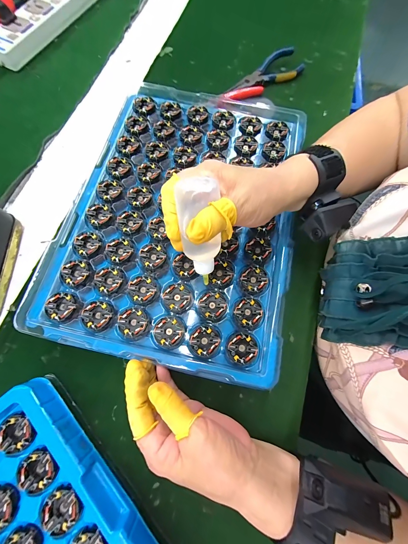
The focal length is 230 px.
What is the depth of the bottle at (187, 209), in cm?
20.7
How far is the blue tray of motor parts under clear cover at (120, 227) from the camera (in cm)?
28.7
